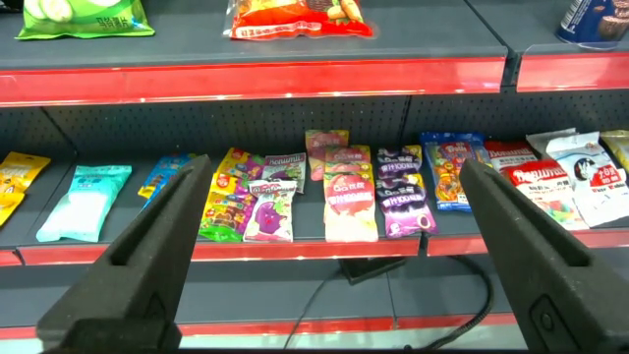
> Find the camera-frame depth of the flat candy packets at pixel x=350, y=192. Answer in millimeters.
726 mm
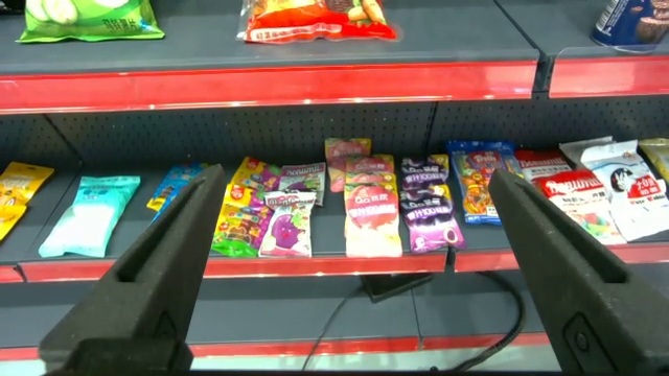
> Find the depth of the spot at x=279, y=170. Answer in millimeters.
831 mm
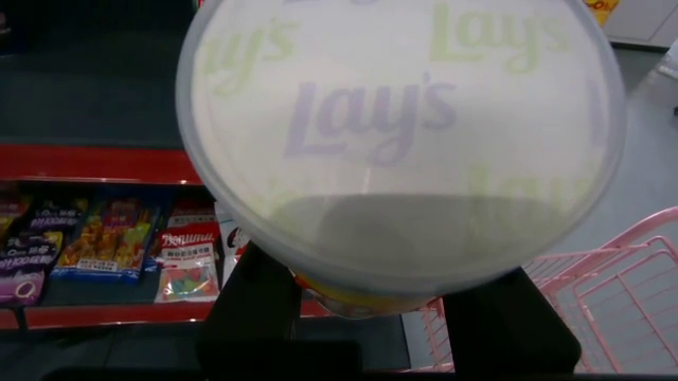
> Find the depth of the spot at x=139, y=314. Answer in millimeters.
702 mm
